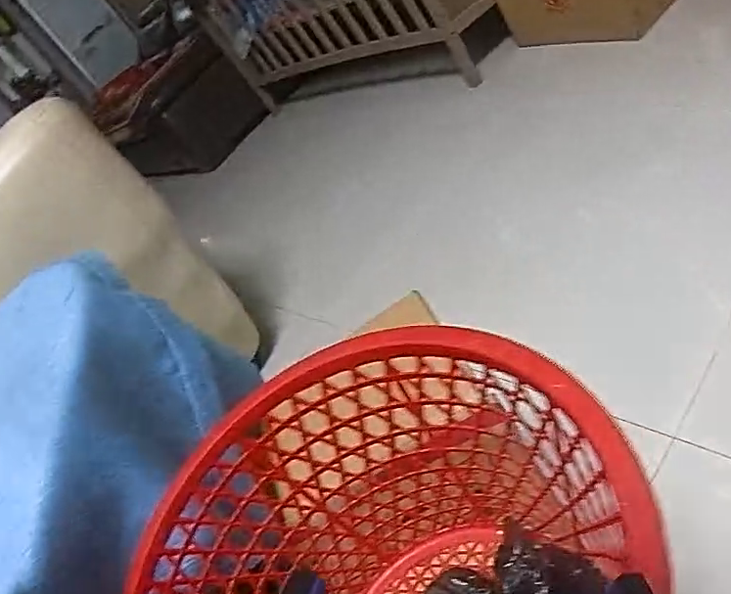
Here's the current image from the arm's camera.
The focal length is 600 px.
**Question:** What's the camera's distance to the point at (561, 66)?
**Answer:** roughly 1.60 metres

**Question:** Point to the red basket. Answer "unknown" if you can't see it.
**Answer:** (256, 517)

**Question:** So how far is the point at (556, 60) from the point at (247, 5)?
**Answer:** roughly 1.23 metres

